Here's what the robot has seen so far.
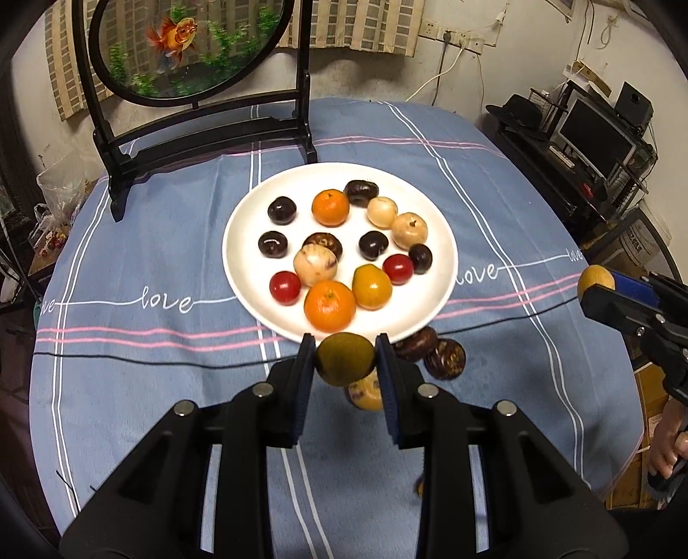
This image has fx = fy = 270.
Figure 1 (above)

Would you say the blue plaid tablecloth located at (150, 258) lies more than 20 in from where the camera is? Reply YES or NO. NO
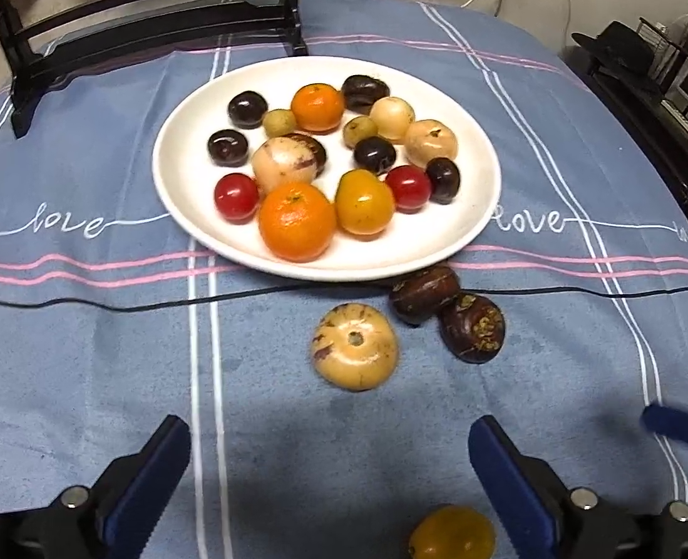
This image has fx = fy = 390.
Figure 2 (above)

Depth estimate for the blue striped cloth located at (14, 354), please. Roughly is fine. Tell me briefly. Roughly 7 in from the viewpoint.
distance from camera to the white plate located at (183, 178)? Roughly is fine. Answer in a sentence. It's 10 in away.
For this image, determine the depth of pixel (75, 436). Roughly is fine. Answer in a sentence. Pixel (75, 436) sits about 6 in away.
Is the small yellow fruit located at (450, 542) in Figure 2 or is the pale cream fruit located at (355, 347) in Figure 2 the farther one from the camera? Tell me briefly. The pale cream fruit, I'd say.
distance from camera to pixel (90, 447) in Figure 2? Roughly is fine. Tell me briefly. Estimated at 6 in.
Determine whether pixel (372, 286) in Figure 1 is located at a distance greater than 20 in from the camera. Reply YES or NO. NO
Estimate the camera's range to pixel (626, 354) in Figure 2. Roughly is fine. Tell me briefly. 9 in or so.
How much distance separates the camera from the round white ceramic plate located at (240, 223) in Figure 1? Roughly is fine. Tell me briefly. About 11 in from the camera.
